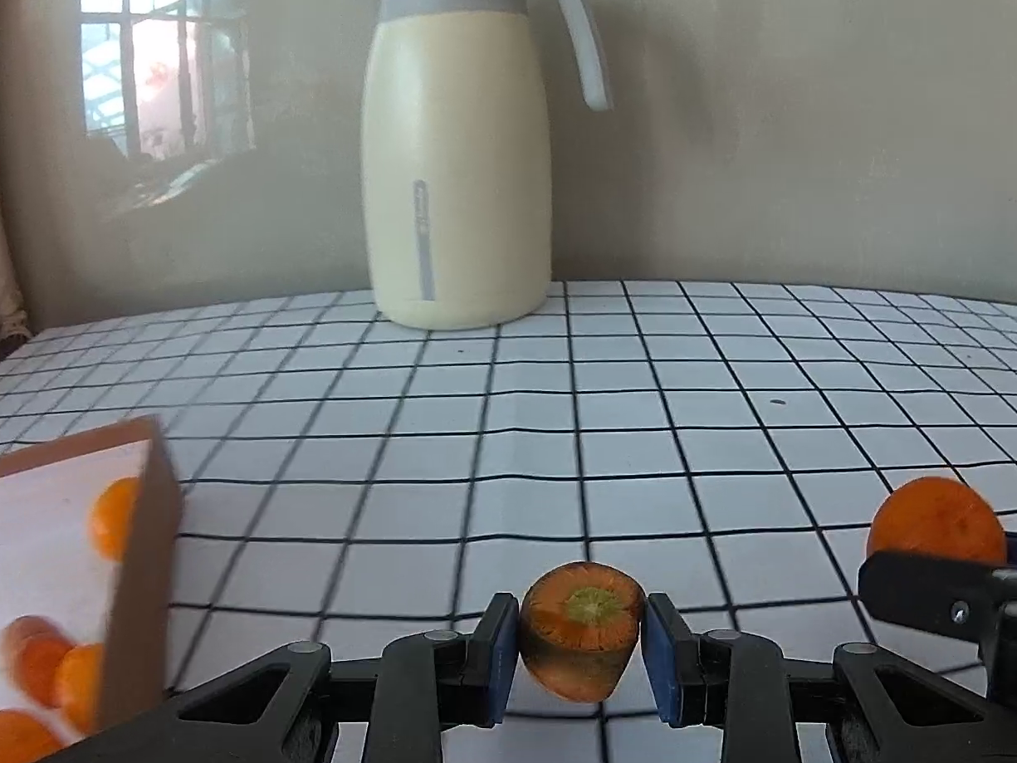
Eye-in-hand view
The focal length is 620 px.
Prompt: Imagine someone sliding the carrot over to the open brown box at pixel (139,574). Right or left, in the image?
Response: left

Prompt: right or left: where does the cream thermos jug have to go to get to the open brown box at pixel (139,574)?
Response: left

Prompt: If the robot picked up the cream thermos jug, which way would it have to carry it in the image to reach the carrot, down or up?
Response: down

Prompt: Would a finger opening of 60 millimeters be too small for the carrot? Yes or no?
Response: no

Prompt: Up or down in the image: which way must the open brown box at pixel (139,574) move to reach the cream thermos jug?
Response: up

